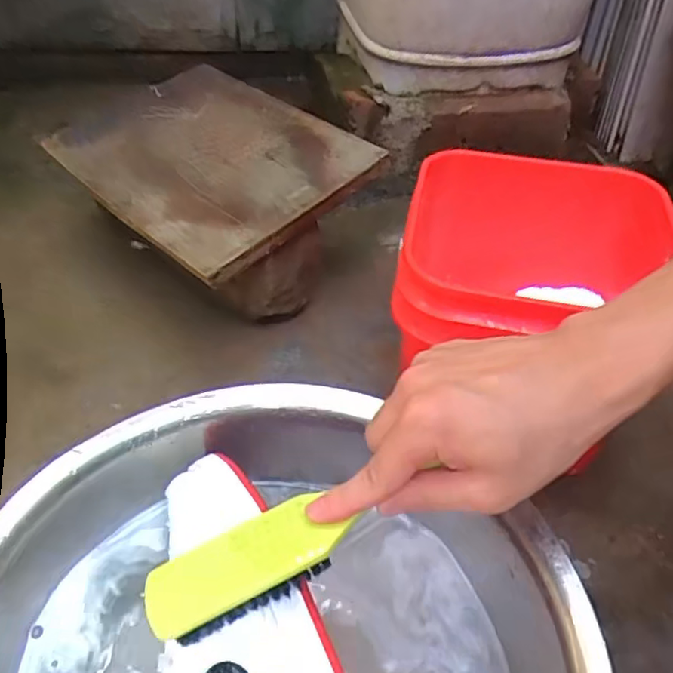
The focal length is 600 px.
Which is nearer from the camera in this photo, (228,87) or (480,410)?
(480,410)

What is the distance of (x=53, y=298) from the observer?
2.194 ft

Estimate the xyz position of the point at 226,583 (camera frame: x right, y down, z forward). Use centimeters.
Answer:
(-5.5, 12.4, 30.1)

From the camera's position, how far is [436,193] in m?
0.557

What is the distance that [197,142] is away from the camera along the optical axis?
0.606 metres

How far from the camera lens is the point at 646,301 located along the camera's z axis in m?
0.288

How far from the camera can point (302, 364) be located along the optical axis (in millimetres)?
609

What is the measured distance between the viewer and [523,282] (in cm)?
63.7

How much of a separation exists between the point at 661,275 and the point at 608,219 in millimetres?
294

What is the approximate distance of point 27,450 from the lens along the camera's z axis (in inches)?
20.20

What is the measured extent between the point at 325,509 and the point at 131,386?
0.342 meters

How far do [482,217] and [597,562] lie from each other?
12.58 inches

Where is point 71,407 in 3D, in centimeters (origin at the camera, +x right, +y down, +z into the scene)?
(-24.6, 6.5, 55.7)

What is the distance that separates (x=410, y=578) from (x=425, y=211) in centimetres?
33.6

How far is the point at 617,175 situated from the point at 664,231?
0.252ft

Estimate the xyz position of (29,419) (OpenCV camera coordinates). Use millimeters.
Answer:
(-274, 75, 538)

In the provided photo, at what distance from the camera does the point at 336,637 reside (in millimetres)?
362

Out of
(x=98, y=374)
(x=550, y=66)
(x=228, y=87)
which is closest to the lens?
(x=98, y=374)

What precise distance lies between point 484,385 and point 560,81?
735 millimetres

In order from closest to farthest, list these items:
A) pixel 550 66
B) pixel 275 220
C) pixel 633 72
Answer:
pixel 275 220, pixel 550 66, pixel 633 72

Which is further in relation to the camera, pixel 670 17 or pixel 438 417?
pixel 670 17

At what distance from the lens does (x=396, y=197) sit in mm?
843

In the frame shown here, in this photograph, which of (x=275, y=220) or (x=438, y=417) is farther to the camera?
(x=275, y=220)
